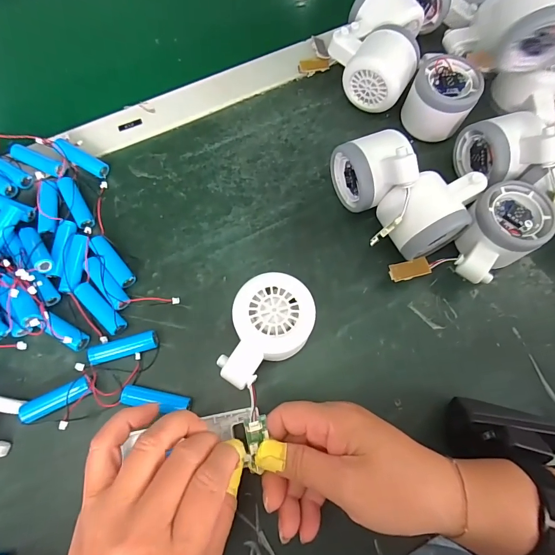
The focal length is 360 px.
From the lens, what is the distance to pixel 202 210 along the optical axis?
0.333 meters

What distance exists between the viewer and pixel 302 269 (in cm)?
31.7

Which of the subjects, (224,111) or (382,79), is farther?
(224,111)

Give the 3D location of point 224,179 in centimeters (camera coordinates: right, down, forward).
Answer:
(-5.0, -9.4, 34.4)

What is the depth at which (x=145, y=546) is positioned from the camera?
173 millimetres

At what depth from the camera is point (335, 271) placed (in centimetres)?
31.8

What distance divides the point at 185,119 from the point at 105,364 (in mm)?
245

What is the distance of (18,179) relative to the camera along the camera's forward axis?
319mm

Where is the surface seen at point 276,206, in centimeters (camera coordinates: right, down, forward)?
(-0.1, -6.7, 33.6)

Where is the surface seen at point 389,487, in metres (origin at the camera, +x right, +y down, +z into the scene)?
(0.062, 0.115, 0.198)

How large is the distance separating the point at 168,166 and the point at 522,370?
0.358 metres

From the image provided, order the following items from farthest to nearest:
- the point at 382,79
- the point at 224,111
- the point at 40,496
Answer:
the point at 224,111
the point at 382,79
the point at 40,496

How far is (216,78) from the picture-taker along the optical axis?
37.2 cm

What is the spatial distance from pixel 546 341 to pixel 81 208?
413 mm

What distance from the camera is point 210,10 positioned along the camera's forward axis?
1.835 ft

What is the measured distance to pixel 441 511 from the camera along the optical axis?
19.7 cm

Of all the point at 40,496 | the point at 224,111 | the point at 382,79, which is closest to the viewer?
the point at 40,496

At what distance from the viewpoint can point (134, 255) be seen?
316 mm

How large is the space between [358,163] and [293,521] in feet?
0.854

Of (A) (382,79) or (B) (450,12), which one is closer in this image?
(A) (382,79)

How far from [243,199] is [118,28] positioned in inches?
16.40

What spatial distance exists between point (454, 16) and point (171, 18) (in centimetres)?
41.0

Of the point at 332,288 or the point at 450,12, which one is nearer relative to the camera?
the point at 332,288
